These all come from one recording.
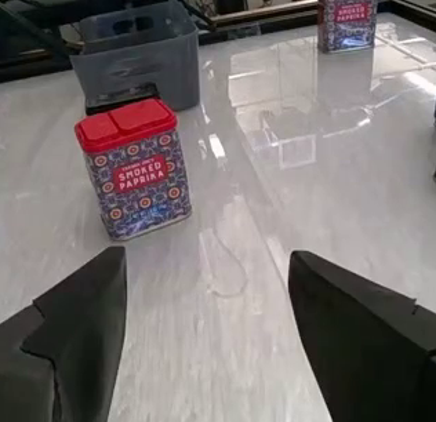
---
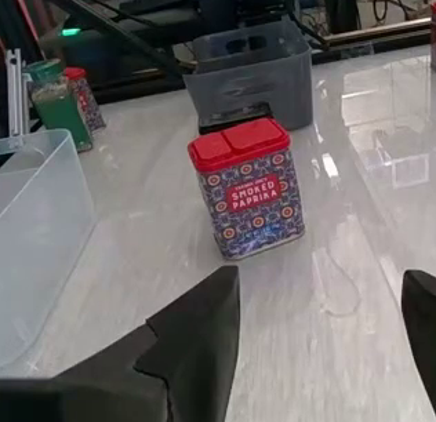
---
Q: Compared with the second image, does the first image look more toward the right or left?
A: right
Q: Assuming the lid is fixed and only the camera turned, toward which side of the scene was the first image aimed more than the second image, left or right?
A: right
